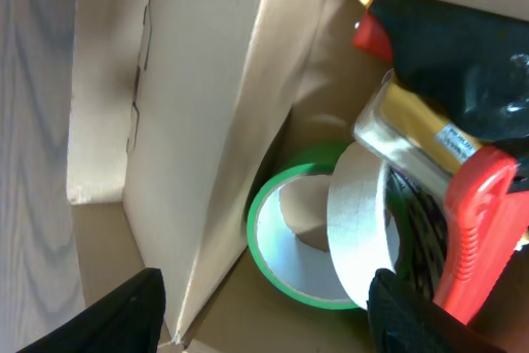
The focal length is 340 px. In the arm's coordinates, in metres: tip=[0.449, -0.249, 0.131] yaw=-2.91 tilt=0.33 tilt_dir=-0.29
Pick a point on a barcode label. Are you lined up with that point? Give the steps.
Barcode label: at (449, 137)
Spot straight below the gripper: (321, 162)
Error right in the picture ≈ 0.058 m
Error up in the picture ≈ 0.034 m
Picture right, in the arm's axes = (cos(yaw), sin(yaw)) = (cos(-2.91), sin(-2.91)) = (-0.973, -0.230)
Picture up, in the arm's axes = (-sin(yaw), cos(yaw)) = (0.230, -0.973)
Move = error right * picture right + error up * picture up = 0.058 * (-0.973, -0.230) + 0.034 * (0.230, -0.973) = (-0.049, -0.046) m
New position = tip + move = (0.449, -0.249) + (-0.049, -0.046) = (0.400, -0.295) m
Length of the move = sqrt((-0.049)^2 + (-0.046)^2) = 0.067 m
Lined up (within 0.02 m)? 0.067 >= 0.02, so no
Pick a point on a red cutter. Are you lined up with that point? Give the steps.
Red cutter: at (501, 187)
Spot straight below the gripper: (321, 162)
Error right in the picture ≈ 0.066 m
Error up in the picture ≈ 0.026 m (as if seen from straight overhead; perspective puts the point's pixel below the landing spot)
Picture right, in the arm's axes = (cos(yaw), sin(yaw)) = (cos(-2.91), sin(-2.91)) = (-0.973, -0.230)
Picture up, in the arm's axes = (-sin(yaw), cos(yaw)) = (0.230, -0.973)
Move = error right * picture right + error up * picture up = 0.066 * (-0.973, -0.230) + 0.026 * (0.230, -0.973) = (-0.058, -0.040) m
New position = tip + move = (0.449, -0.249) + (-0.058, -0.040) = (0.391, -0.289) m
Length of the move = sqrt((-0.058)^2 + (-0.040)^2) = 0.070 m
Lined up (within 0.02 m)? 0.070 >= 0.02, so no
